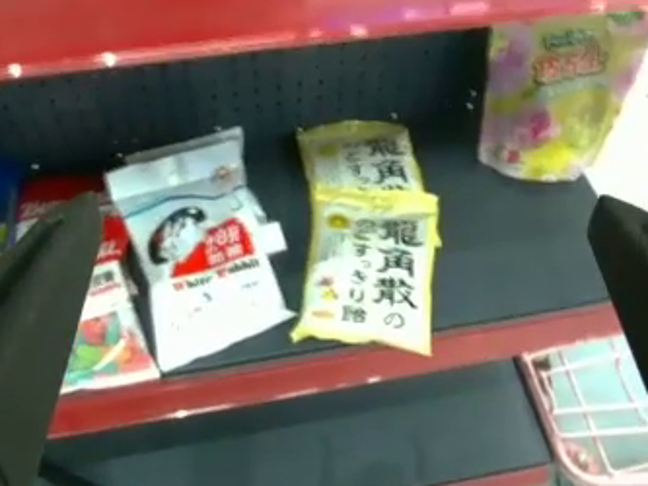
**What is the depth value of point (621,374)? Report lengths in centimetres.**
115.3

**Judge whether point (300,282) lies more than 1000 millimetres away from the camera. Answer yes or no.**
no

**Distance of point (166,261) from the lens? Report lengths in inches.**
24.8

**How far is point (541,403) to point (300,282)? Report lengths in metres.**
0.552

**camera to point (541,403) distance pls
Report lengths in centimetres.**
101.7

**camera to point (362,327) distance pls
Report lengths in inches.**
24.3

